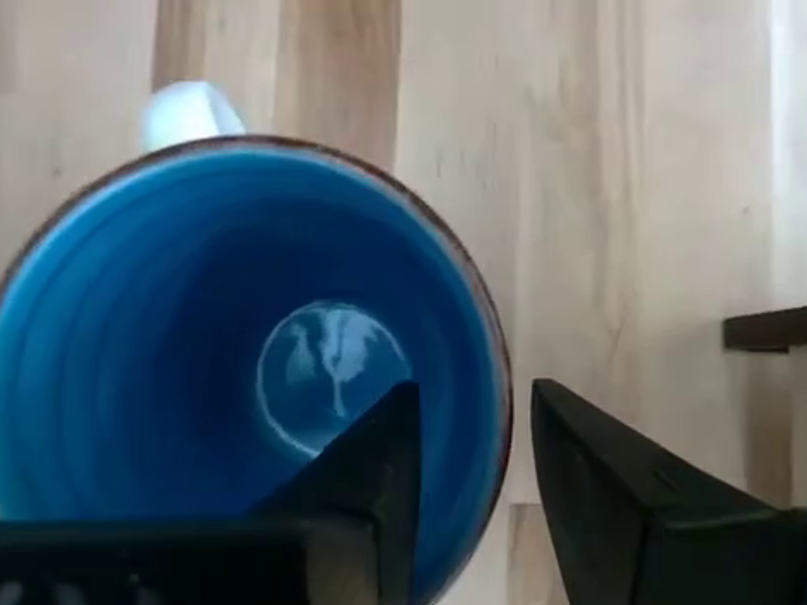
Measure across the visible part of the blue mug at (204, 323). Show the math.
Actual span ≈ 8.1 cm
Endpoints: (1, 281), (510, 387)
Apparent span = √((510 − 1)² + (387 − 281)²) = 520 px
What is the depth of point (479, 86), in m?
0.189
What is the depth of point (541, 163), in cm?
18.8
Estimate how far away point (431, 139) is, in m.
0.188
